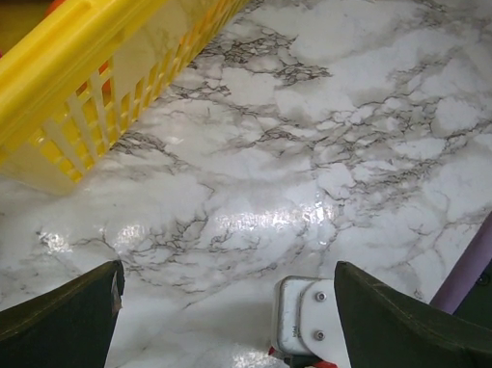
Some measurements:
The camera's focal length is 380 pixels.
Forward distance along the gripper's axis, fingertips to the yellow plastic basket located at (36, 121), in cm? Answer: About 2.3 cm, forward only.
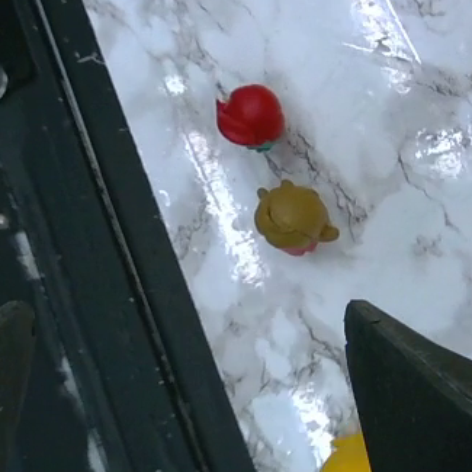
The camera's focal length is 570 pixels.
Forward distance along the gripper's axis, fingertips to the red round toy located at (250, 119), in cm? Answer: About 16.4 cm, forward only.
